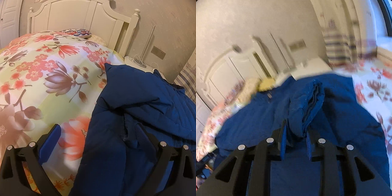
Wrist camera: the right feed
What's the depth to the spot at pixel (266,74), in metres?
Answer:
Somewhere near 1.088 metres.
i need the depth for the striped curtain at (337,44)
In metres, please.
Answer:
0.572 metres.
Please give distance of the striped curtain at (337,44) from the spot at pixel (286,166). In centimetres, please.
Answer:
Roughly 77.5 centimetres.
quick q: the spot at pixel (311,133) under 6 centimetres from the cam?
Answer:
no
